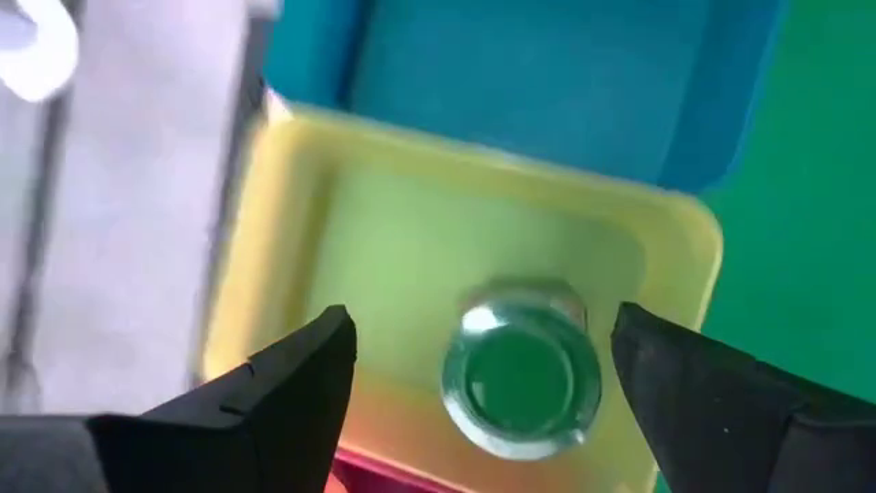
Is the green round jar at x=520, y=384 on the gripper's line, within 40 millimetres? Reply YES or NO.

YES.

